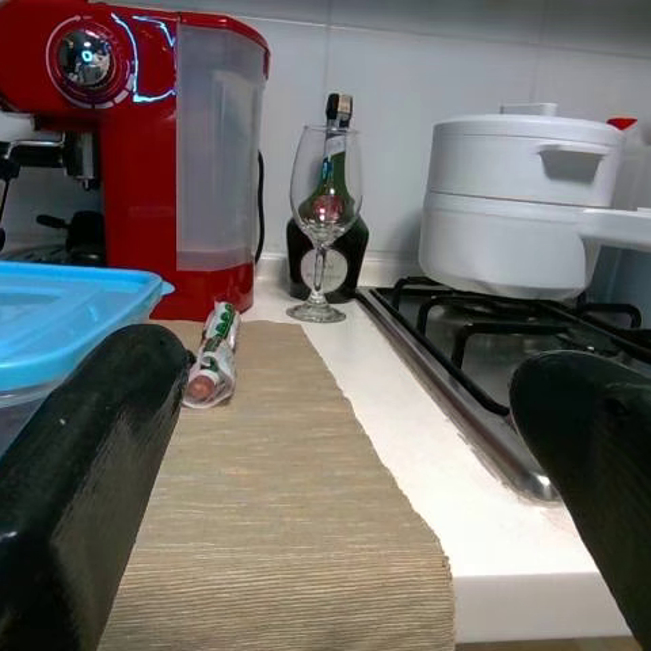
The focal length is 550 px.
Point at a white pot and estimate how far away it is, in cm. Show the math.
Position in the image: (548, 159)
Edges: (431, 148), (618, 165)
Apparent size = sqrt((618 - 431)^2 + (165 - 148)^2) = 188 px
Physical size: about 17.5 cm
Distance from the camera = focal length * physical size / apparent size = 550 * 17.5 / 188 = 51.2 cm
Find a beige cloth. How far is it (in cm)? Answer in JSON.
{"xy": [282, 541], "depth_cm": 21.9}
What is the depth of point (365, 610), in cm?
20.4
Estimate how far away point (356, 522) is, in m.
0.234
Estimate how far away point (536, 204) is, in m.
0.502
